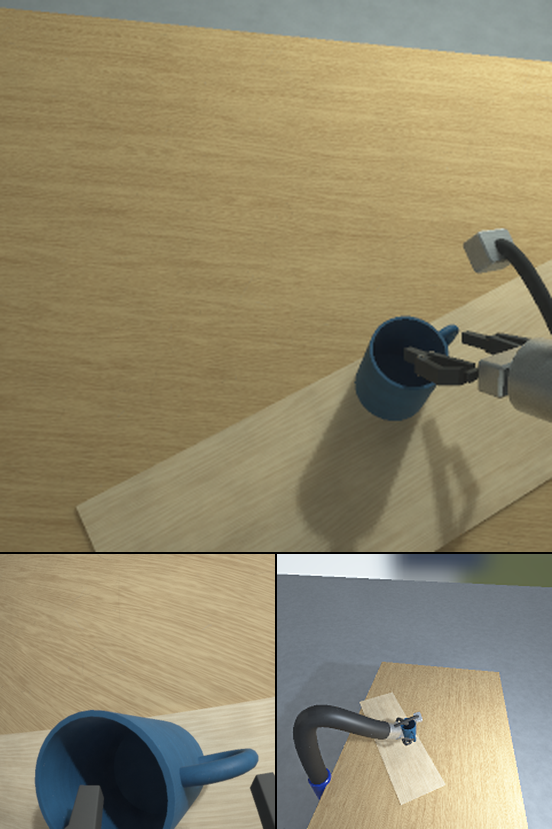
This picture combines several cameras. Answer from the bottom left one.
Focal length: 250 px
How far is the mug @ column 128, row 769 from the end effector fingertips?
That's about 90 mm.

